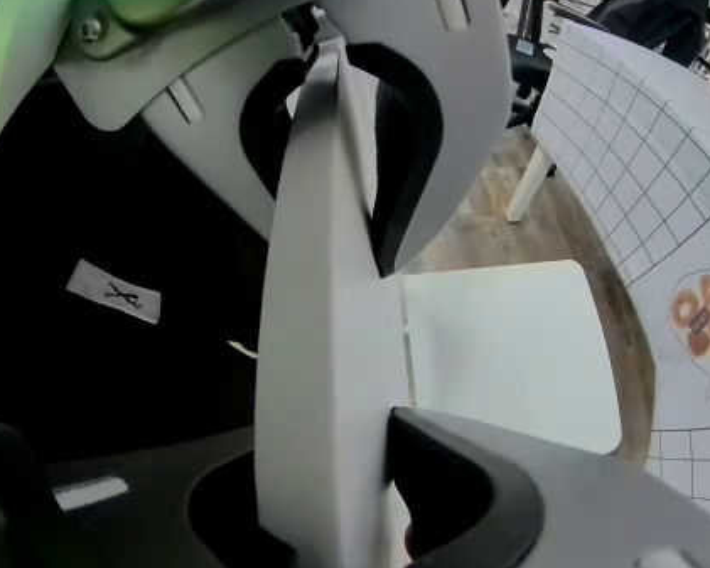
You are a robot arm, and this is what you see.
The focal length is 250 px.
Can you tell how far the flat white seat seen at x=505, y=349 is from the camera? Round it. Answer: 42 centimeters
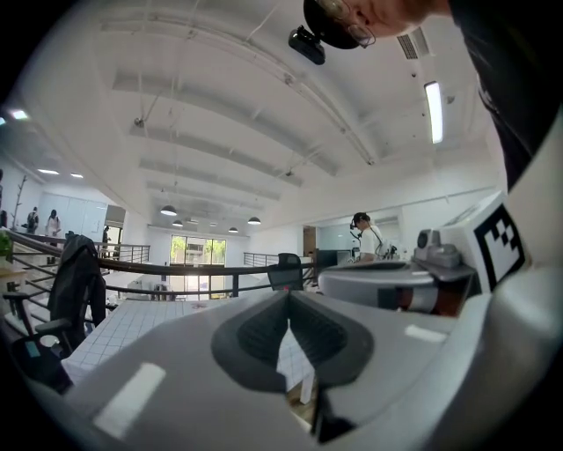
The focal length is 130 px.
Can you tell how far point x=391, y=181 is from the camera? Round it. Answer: 253 centimeters
